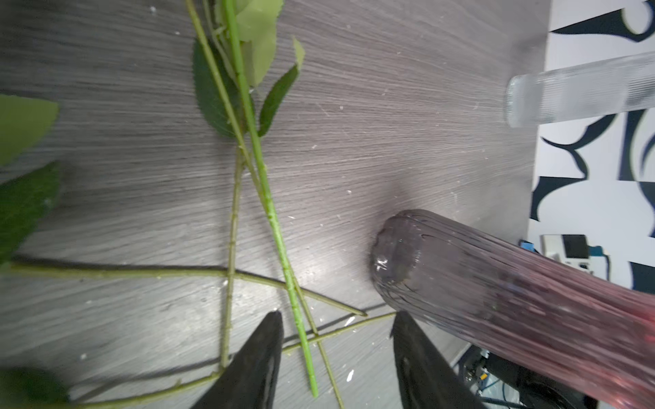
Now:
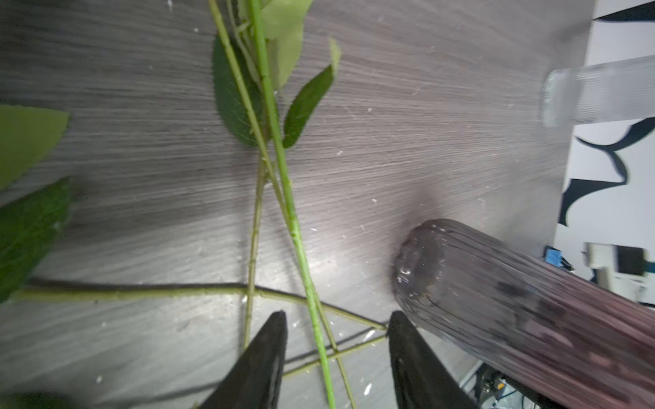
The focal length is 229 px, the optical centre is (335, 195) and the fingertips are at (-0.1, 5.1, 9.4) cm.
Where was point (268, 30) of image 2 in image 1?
[243, 33]
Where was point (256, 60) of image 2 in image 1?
[232, 59]
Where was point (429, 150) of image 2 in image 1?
[400, 146]
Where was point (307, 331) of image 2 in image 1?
[288, 315]
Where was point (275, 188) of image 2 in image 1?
[253, 177]
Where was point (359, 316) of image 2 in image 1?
[339, 302]
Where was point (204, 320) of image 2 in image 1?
[186, 301]
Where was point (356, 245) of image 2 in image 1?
[333, 234]
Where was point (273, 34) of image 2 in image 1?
[247, 36]
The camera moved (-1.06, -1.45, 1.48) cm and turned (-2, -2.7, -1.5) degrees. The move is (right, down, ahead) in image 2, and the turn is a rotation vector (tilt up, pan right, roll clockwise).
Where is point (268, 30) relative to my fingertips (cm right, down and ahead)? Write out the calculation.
Match in image 1: (243, 33)
Lens distortion: small
Without the rotation = (243, 33) rotated by (2, 2.7, 1.5) degrees = (257, 21)
Shift in x = 257 - 268 = -11 px
Pixels from centre = 257 - 335 = -78 px
Depth = (focal length × move right - pixels from centre × move ahead) / shift = (229 × (-1.06) - (-78) × 1.48) / (-11) = (-242.74 - (-115.44)) / (-11) = -127.3 / (-11) = 11.6 cm
Right of the camera ≈ -3.4 cm
Down from the camera ≈ -7.9 cm
From the fingertips = (right, down, depth) - fingertips = (-3.4, -7.9, 11.6) - (-0.1, 5.1, 9.4) = (-3.3, -13.0, 2.2) cm
If I closed now, would that point be between the fingertips? no
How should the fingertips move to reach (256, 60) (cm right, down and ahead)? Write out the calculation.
Match in image 1: (232, 59)
Lens distortion: small, but non-square pixels can throw off triangulation
Estimated depth ≈ 11.4 cm
Right of the camera ≈ -4.0 cm
Down from the camera ≈ -6.3 cm
From the fingertips = (right, down, depth) - fingertips = (-4.0, -6.3, 11.4) - (-0.1, 5.1, 9.4) = (-3.9, -11.4, 2.0) cm
If I closed now, would that point be between the fingertips? no
